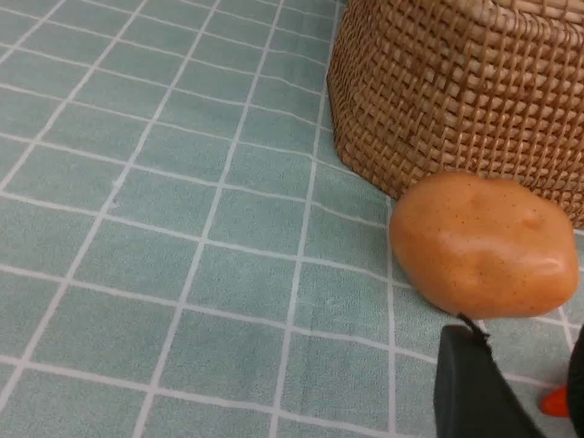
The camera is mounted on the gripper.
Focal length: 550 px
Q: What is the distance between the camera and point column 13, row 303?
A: Around 22.4 cm.
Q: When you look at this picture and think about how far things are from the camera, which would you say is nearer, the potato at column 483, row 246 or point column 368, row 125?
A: The potato at column 483, row 246.
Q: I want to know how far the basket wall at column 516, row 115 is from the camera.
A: Around 27.5 cm.
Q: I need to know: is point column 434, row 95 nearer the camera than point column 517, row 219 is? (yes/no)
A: No.
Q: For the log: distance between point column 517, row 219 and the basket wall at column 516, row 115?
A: Around 6.8 cm.
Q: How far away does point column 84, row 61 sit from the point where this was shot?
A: Around 34.7 cm.
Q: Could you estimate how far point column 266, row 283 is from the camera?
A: Around 25.5 cm.
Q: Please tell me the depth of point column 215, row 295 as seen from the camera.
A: Around 24.5 cm.
